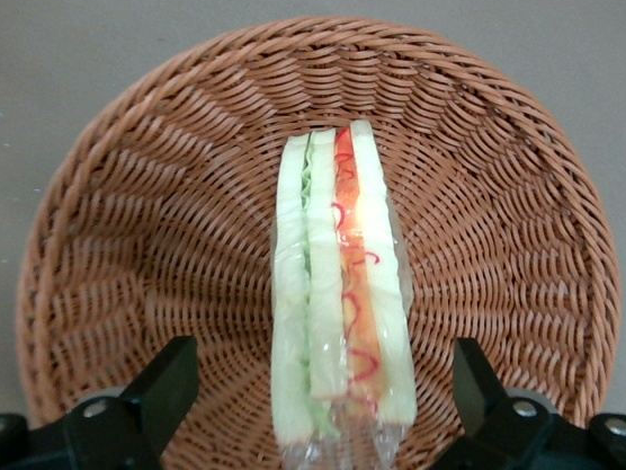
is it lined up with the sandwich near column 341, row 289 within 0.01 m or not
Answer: no
